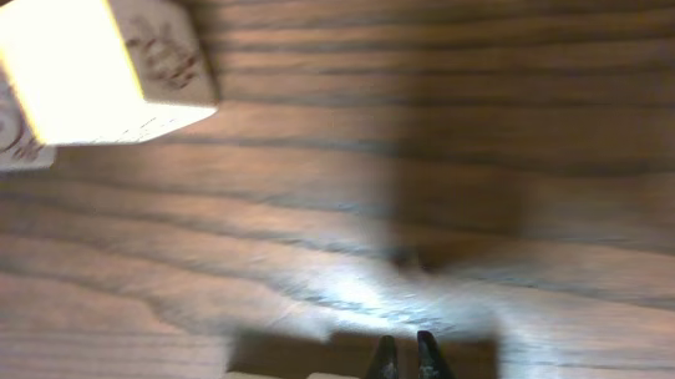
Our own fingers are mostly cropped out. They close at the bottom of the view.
How far are the tips of the gripper jaws from the block at pixel (108, 74)? Tell me briefly. 9.1 centimeters away.
